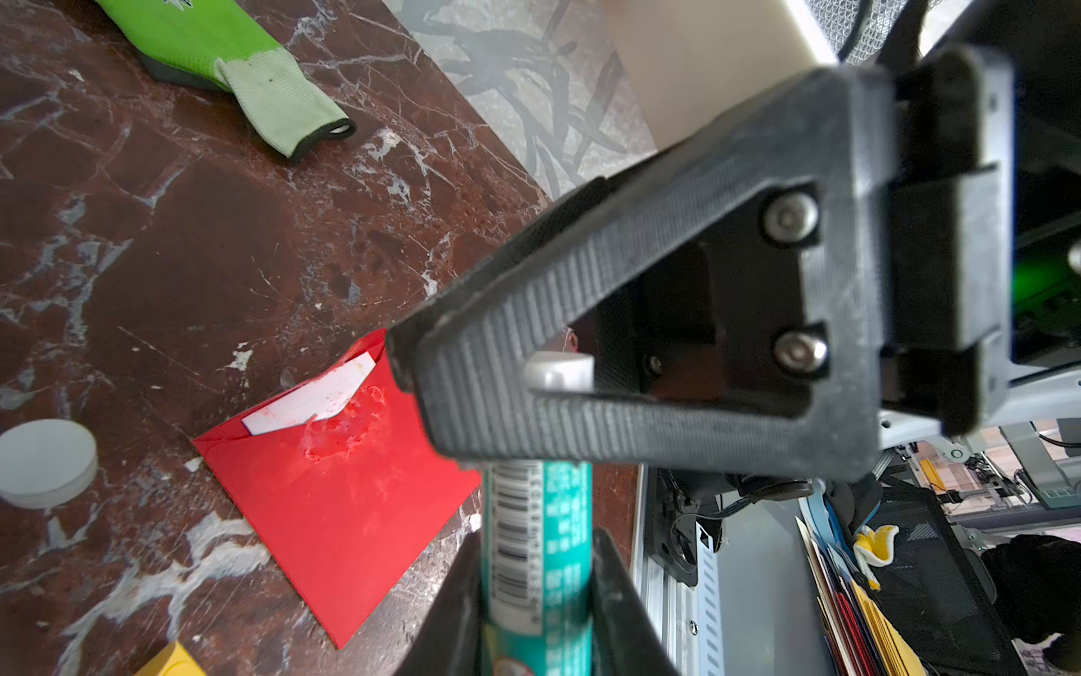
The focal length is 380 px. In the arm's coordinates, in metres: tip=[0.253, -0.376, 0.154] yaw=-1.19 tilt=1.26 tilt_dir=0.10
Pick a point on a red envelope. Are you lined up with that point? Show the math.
Red envelope: pixel (347, 494)
Where the gripper would land, going straight down: (538, 550)
Gap right in the image: about -0.013 m
Gap up in the image: about 0.045 m
Image right, in the arm's axes = (cos(yaw), sin(yaw)) = (cos(-1.19), sin(-1.19)) = (0.372, -0.928)
Image up, in the arm's axes = (-sin(yaw), cos(yaw)) = (0.928, 0.372)
Move = gap right * image right + gap up * image up = -0.013 * (0.372, -0.928) + 0.045 * (0.928, 0.372) = (0.037, 0.029) m
New position = tip + move = (0.253, -0.376) + (0.037, 0.029) = (0.290, -0.347) m
Length of the move = sqrt(0.037^2 + 0.029^2) = 0.047 m
Lined up (within 0.02 m)? 0.047 >= 0.02, so no
